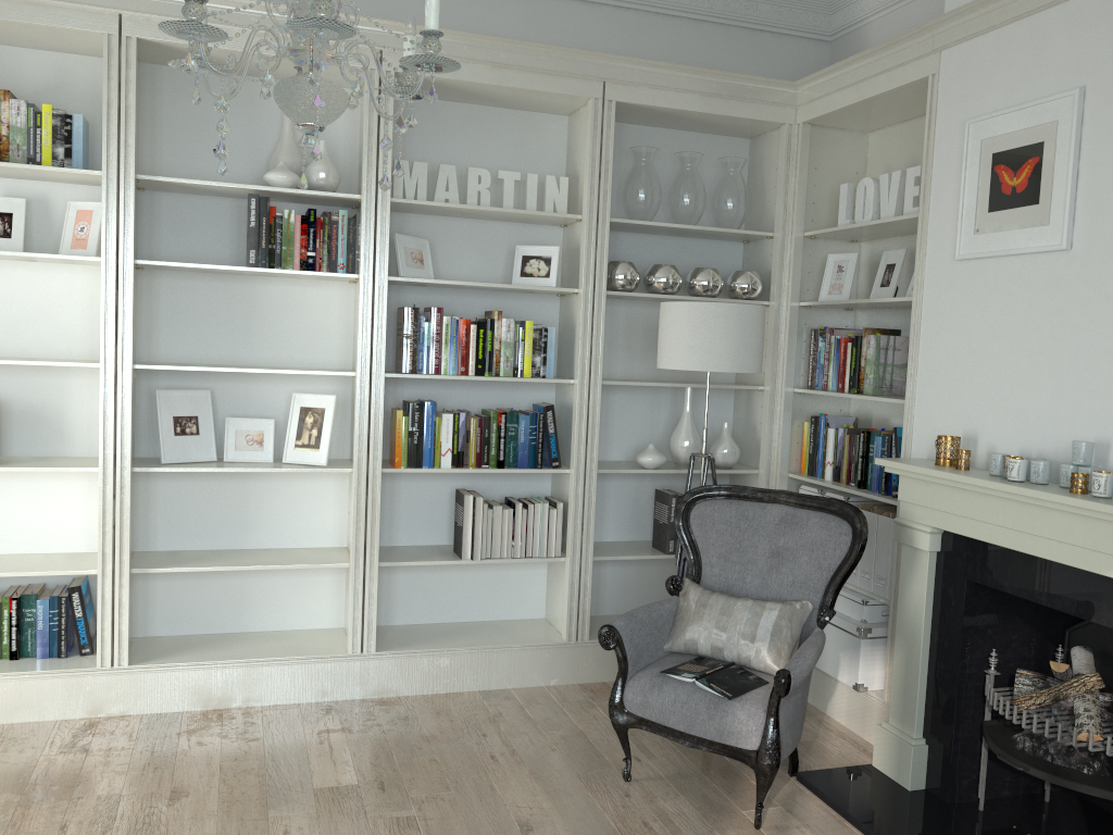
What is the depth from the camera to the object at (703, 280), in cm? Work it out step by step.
Edges: (688, 282), (724, 282)
Actual size parallel to the image plane ≈ 17.1 cm
Apparent size = 724 - 688 = 36 px
Focal length ≈ 960 px
Distance from the camera = focal length * actual size / apparent size = 960 * 17.1 / 36 = 456.0 cm
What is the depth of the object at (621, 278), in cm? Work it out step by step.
Edges: (607, 276), (639, 276)
Actual size parallel to the image plane ≈ 14.9 cm
Apparent size = 639 - 607 = 32 px
Distance from the camera = focal length * actual size / apparent size = 960 * 14.9 / 32 = 447.0 cm
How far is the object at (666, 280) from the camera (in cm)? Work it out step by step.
Edges: (645, 279), (683, 279)
Actual size parallel to the image plane ≈ 17.7 cm
Apparent size = 683 - 645 = 38 px
Distance from the camera = focal length * actual size / apparent size = 960 * 17.7 / 38 = 447.2 cm
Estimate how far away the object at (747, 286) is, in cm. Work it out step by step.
Edges: (727, 284), (762, 284)
Actual size parallel to the image plane ≈ 16.8 cm
Apparent size = 762 - 727 = 35 px
Distance from the camera = focal length * actual size / apparent size = 960 * 16.8 / 35 = 460.8 cm
